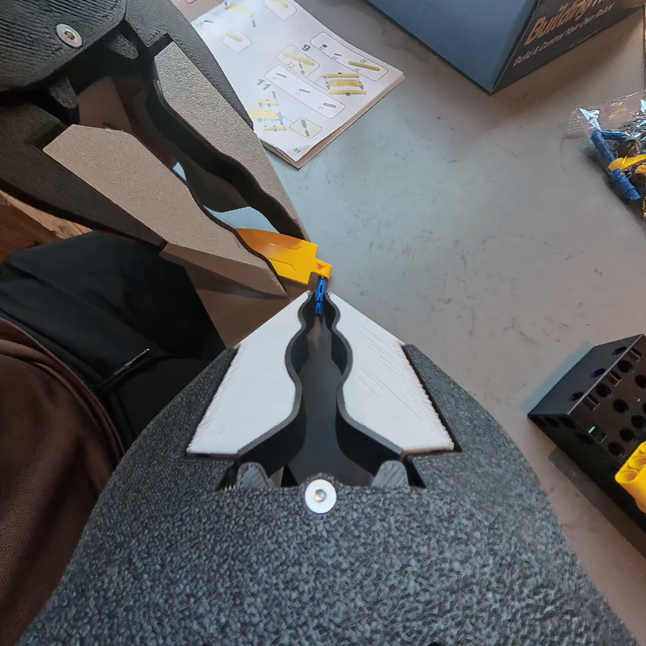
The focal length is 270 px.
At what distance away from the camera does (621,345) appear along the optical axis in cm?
12.6

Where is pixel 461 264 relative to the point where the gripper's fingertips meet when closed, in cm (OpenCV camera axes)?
(8.3, -2.1, 1.0)

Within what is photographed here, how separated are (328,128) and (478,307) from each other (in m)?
0.16

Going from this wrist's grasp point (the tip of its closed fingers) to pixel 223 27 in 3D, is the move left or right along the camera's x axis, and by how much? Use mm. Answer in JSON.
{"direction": "left", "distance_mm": 81}

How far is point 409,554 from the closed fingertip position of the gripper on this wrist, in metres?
0.12

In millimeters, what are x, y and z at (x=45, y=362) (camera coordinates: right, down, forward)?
(-212, 30, 207)

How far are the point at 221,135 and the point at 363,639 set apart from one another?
0.16 meters

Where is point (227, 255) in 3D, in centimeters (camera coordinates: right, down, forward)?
(-4.2, -3.0, 11.9)

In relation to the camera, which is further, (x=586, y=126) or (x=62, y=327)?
(x=62, y=327)

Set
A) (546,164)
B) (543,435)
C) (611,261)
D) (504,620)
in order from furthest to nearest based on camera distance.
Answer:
(546,164)
(611,261)
(543,435)
(504,620)

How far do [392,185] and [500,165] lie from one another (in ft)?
0.25

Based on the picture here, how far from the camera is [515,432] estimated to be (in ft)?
0.43

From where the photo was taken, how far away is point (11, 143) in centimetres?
7.9

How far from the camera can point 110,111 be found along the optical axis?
11.2 centimetres

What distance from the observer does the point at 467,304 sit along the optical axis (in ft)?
0.51

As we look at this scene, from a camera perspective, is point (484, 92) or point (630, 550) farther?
point (484, 92)

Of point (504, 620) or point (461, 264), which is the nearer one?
point (504, 620)

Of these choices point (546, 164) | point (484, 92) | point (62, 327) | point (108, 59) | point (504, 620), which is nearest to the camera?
point (504, 620)

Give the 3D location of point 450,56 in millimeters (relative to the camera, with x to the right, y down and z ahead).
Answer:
(102, -212, 215)

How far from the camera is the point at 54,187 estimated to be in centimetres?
8.4

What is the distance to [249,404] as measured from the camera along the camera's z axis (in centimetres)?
7.5

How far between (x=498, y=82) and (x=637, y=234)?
0.469 feet

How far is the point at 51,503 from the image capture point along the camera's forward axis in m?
0.15

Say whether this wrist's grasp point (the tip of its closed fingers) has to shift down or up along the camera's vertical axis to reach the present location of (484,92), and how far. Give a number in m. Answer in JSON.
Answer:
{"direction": "up", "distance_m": 0.165}

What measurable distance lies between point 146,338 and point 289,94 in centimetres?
25.9

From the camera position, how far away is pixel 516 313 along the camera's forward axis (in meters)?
0.15
